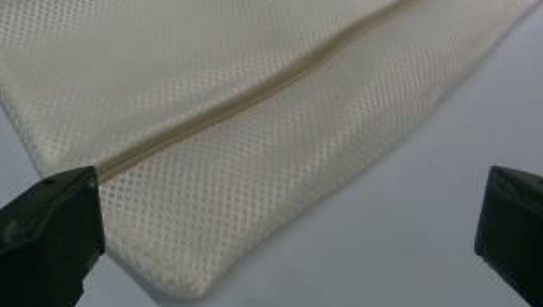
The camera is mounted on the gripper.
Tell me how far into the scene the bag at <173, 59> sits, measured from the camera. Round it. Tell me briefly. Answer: 9 in.
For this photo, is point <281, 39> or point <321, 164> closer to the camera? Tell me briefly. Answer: Should be point <321, 164>.
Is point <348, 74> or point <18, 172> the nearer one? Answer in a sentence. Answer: It looks like point <18, 172> is nearer.
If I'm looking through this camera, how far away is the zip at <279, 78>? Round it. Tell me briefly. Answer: Roughly 9 in.
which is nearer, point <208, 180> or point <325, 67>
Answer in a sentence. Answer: Point <208, 180> is nearer.
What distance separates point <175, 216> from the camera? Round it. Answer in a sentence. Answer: It's 7 in away.
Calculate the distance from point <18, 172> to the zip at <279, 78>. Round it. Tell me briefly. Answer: Approximately 6 in.
